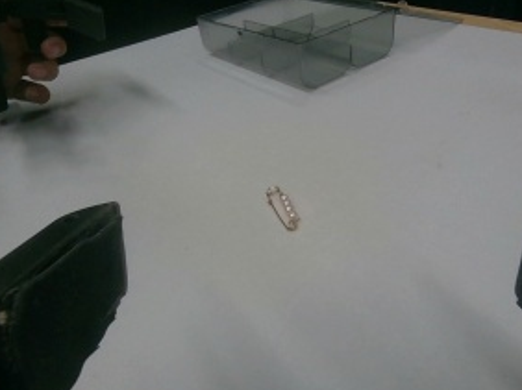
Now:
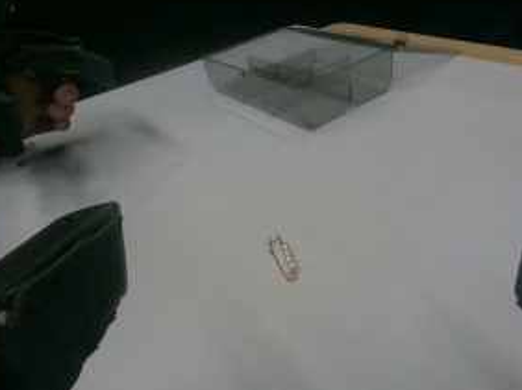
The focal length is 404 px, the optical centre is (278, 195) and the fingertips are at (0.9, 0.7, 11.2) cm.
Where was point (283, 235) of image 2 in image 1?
[282, 187]
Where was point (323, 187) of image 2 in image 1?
[322, 144]
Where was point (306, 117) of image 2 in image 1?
[305, 77]
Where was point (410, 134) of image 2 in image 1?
[412, 95]
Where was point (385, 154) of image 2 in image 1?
[387, 114]
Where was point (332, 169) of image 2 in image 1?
[332, 127]
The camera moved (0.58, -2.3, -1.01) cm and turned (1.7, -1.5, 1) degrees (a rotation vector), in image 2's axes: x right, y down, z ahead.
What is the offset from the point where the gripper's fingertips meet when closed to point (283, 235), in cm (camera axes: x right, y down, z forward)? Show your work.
Match in image 1: (282, 187)
Lens distortion: small
Corrected for the turn = (282, 187) rotated by (-1.7, 1.5, -1) degrees = (293, 199)
Parallax in y = 199 - 235 = -36 px
Pixels from centre = 199 - 195 = 4 px
Depth = (focal length · move down - pixels from centre · move ahead) / parallax = (404 · (-2.3) - 4 · (-1.01)) / (-36) = (-929.2 - (-4.04)) / (-36) = -925.16 / (-36) = 25.7 cm
Right of the camera = (x - centre x) · depth / focal length = (283 - 278) · 25.7 / 404 = 0.3 cm
Down from the camera = (y - centre y) · depth / focal length = (235 - 195) · 25.7 / 404 = 2.5 cm
Offset = (right, down, depth) - fingertips = (0.3, 2.5, 25.7) - (0.9, 0.7, 11.2) = (-0.6, 1.8, 14.5) cm
Would the fingertips close on that exact spot? no
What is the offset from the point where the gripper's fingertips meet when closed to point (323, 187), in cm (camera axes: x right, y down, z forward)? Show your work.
Match in image 1: (322, 144)
Lens distortion: small
Corrected for the turn = (322, 144) rotated by (-1.7, 1.5, -1) degrees = (332, 155)
Parallax in y = 155 - 187 = -32 px
Pixels from centre = 155 - 195 = -40 px
Depth = (focal length · move down - pixels from centre · move ahead) / parallax = (404 · (-2.3) - (-40) · (-1.01)) / (-32) = (-929.2 - 40.4) / (-32) = -969.6 / (-32) = 30.3 cm
Right of the camera = (x - centre x) · depth / focal length = (323 - 278) · 30.3 / 404 = 3.4 cm
Down from the camera = (y - centre y) · depth / focal length = (187 - 195) · 30.3 / 404 = -0.6 cm
Offset = (right, down, depth) - fingertips = (3.4, -0.6, 30.3) - (0.9, 0.7, 11.2) = (2.5, -1.3, 19.1) cm
Would the fingertips close on that exact spot? no
